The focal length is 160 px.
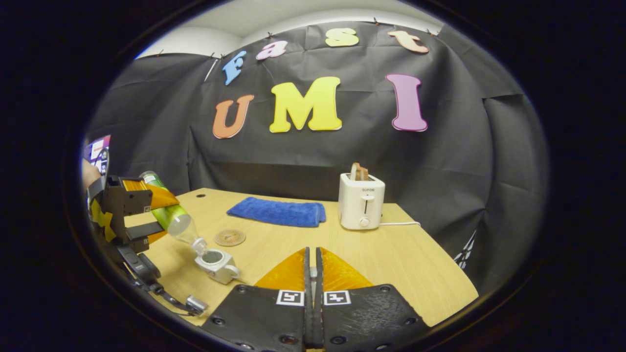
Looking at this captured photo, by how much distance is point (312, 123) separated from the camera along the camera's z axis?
687 millimetres

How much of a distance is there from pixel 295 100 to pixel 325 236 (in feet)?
2.322

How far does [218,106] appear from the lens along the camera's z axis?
0.866 metres

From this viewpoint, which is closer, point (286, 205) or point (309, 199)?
point (286, 205)

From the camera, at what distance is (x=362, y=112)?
0.588 metres

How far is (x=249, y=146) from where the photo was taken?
0.835m

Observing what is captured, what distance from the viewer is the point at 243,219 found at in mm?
557

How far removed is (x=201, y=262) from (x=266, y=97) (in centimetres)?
91.0

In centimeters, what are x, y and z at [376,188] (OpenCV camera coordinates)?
(18.7, -0.7, 42.8)

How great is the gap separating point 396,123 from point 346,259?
0.594m

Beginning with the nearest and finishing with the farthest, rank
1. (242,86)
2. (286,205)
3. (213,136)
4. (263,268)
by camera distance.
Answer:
(263,268) → (286,205) → (242,86) → (213,136)

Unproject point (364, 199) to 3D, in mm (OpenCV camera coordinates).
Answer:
(153, 29, 441)

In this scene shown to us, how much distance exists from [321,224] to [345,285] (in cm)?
46.3

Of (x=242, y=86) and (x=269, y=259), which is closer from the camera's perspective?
(x=269, y=259)

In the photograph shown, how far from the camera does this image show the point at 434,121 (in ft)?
1.540

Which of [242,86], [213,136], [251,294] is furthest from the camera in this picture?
[213,136]

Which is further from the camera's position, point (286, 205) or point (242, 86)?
point (242, 86)

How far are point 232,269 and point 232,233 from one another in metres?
0.251

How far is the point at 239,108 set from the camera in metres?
0.813

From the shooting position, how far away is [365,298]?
0.062m

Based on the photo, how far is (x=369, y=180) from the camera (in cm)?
52.4

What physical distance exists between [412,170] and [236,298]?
739mm

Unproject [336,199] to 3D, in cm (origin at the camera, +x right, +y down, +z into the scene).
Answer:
(12.6, 4.7, 77.4)
